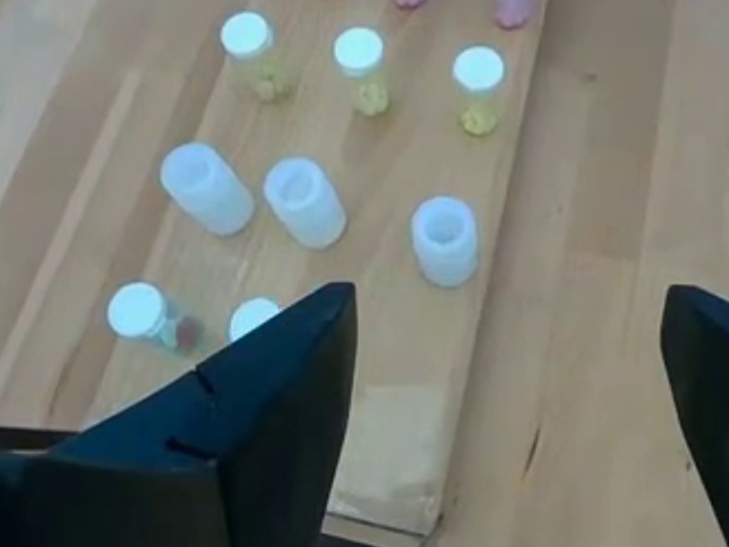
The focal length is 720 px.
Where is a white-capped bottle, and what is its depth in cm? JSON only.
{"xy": [203, 183], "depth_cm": 37.1}
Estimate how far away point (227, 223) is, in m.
0.41
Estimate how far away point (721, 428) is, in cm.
8.7
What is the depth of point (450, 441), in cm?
38.1
